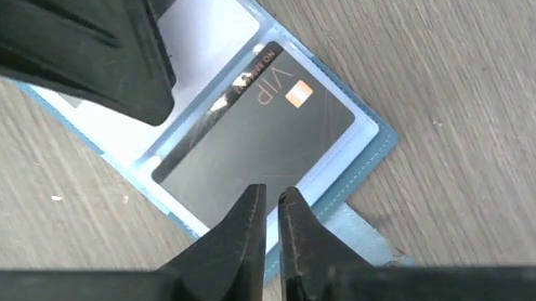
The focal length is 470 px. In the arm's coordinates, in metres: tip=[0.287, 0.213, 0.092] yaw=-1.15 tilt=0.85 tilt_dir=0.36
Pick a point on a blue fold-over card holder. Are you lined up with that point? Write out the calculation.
Blue fold-over card holder: pixel (270, 125)
Going straight down, the gripper lands at: (262, 174)
Error right in the image ≈ 0.004 m
Error up in the image ≈ 0.023 m
Image right, in the arm's axes = (cos(yaw), sin(yaw)) = (cos(-1.15), sin(-1.15)) = (0.408, -0.913)
Image up, in the arm's axes = (-sin(yaw), cos(yaw)) = (0.913, 0.408)
Move = error right × image right + error up × image up = 0.004 × (0.408, -0.913) + 0.023 × (0.913, 0.408) = (0.023, 0.006) m
Target = tip + move = (0.287, 0.213) + (0.023, 0.006) = (0.310, 0.219) m
Length of the move = √(0.023² + 0.006²) = 0.024 m
Lined up (within 0.02 m)? 0.024 ≥ 0.02, so no
